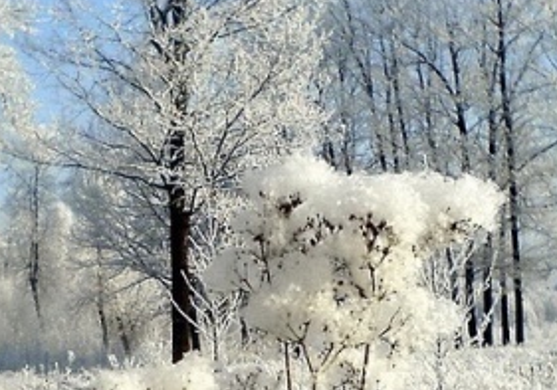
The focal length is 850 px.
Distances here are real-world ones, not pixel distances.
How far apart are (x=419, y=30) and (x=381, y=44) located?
0.47 m

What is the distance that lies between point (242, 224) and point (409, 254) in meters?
0.41

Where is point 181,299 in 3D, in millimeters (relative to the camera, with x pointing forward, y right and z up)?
(7136, -830, -897)

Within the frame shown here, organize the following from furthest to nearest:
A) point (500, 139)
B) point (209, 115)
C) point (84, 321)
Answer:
point (500, 139) → point (84, 321) → point (209, 115)

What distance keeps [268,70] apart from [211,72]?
1.50 feet

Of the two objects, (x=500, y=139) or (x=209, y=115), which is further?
(x=500, y=139)

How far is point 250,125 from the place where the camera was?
668 cm

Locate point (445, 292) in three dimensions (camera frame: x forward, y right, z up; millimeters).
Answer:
(6243, 1211, -718)

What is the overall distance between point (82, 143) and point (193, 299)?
1578 millimetres

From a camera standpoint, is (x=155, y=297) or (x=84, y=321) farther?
(x=155, y=297)

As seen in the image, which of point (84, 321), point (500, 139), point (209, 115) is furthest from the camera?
point (500, 139)

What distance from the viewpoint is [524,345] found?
372 inches

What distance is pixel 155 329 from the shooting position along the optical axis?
10899mm

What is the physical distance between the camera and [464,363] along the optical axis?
22.7ft

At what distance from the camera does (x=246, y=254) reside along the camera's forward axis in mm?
2132

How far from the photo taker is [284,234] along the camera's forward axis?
2052 mm

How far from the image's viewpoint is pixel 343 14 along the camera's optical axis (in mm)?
10149

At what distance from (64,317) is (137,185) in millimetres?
1340

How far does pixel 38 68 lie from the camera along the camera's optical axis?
6481 mm

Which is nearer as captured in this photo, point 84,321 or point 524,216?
point 84,321

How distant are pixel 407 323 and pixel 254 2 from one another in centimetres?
523

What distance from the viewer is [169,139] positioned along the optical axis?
6827 mm

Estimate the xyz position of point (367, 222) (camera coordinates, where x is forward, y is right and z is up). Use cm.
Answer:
(195, 20, -7)
